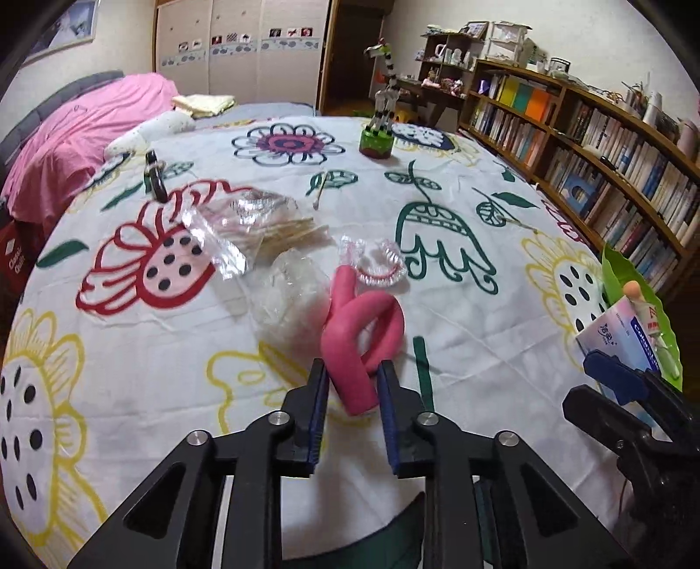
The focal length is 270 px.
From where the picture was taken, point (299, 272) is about 12.0 centimetres away.
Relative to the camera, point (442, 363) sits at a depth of 15.6 centimetres.
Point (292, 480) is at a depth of 10.5 centimetres.
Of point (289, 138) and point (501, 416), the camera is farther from point (289, 138).
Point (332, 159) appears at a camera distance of 29.5 centimetres.
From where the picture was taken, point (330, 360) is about 10.8 centimetres away.
